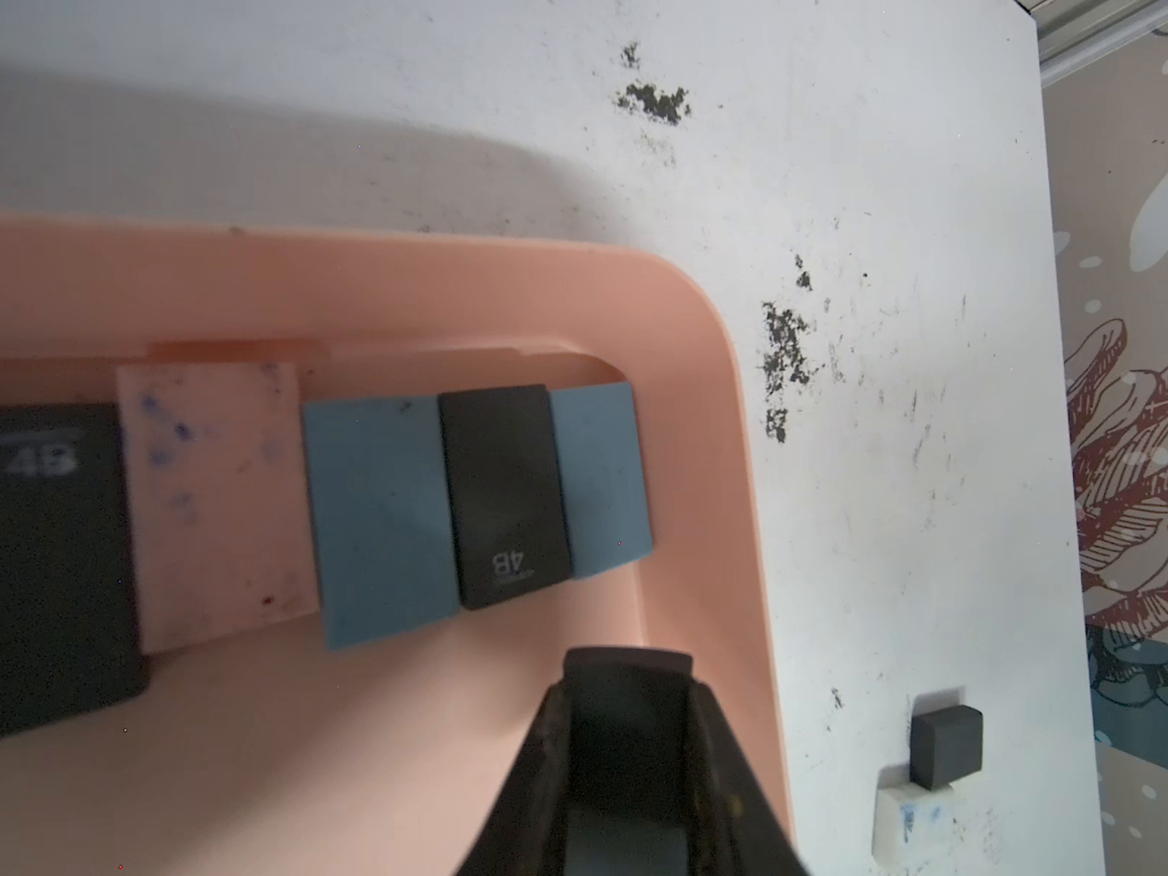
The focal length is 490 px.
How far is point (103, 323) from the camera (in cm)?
7.6
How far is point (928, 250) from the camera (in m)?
0.242
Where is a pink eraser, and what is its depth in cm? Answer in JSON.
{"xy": [212, 421], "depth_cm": 8.5}
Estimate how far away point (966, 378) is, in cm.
25.8
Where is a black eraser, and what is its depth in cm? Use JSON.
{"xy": [946, 734], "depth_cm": 21.3}
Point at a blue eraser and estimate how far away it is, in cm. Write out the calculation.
Position in the image: (382, 518)
Endpoints: (369, 399), (393, 633)
Apparent size = sqrt((393 - 369)^2 + (633 - 399)^2) = 235 px
Real size ≈ 4.4 cm
Distance = focal length * real size / apparent size = 490 * 4.4 / 235 = 9.2 cm
